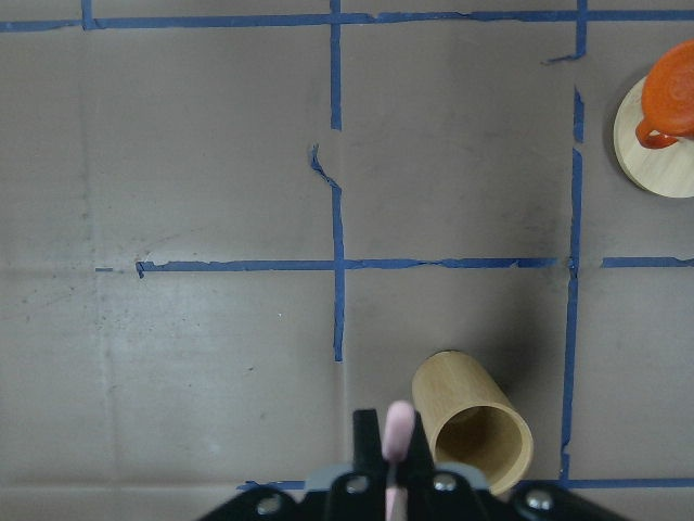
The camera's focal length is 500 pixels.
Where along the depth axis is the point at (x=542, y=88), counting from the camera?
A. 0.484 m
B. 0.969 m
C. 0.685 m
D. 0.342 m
A.
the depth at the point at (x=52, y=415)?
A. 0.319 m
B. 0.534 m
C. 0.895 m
B.
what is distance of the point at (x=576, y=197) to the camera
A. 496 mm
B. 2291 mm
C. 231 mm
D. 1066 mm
A.
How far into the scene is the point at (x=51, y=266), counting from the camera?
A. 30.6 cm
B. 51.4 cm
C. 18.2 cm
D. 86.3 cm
B.
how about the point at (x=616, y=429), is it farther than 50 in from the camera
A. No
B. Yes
A.
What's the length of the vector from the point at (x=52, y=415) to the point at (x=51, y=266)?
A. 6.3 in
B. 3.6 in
A.
